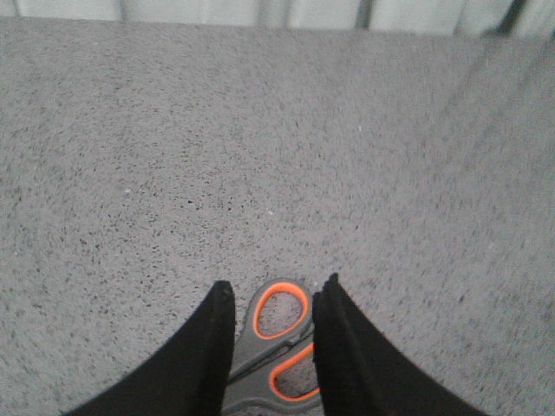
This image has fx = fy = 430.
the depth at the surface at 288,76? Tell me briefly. Roughly 46.3cm from the viewpoint.
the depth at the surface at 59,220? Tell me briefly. Roughly 30.7cm from the viewpoint.
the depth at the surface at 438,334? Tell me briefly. Roughly 29.3cm from the viewpoint.
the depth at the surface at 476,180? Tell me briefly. Roughly 40.0cm from the viewpoint.
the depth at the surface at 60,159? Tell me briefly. Roughly 34.3cm from the viewpoint.
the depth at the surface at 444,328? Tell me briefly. Roughly 29.7cm from the viewpoint.
